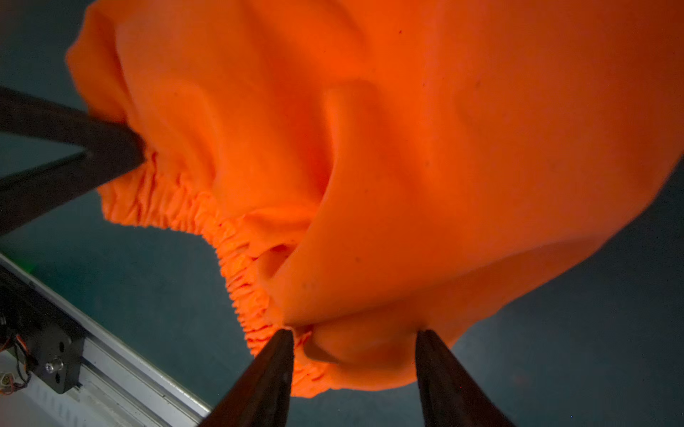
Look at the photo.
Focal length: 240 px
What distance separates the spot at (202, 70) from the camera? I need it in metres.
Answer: roughly 0.093 m
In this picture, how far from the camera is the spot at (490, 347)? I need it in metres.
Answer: roughly 0.138 m
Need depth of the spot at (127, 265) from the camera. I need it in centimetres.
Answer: roughly 20.2 cm
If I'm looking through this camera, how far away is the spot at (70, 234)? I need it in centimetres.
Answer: roughly 21.4 cm
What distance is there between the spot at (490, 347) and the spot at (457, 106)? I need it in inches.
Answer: roughly 5.0 in
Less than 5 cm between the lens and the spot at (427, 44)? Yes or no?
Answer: no
